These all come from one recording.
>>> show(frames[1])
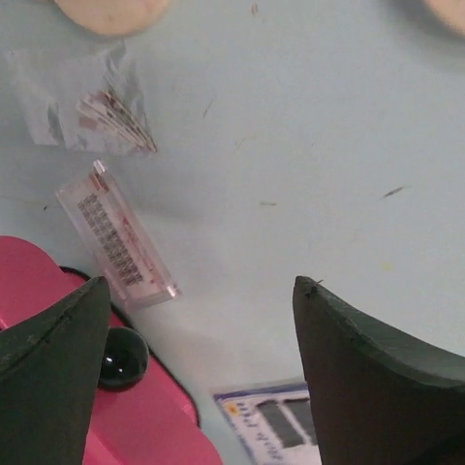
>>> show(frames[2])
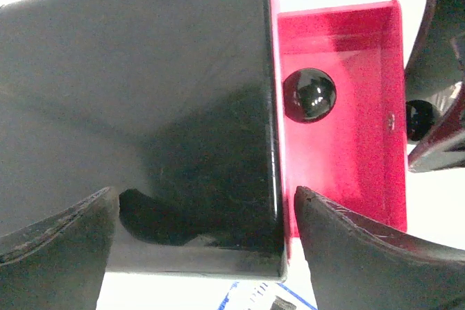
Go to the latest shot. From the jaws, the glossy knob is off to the right as seen in the photo.
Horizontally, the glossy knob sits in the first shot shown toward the left.
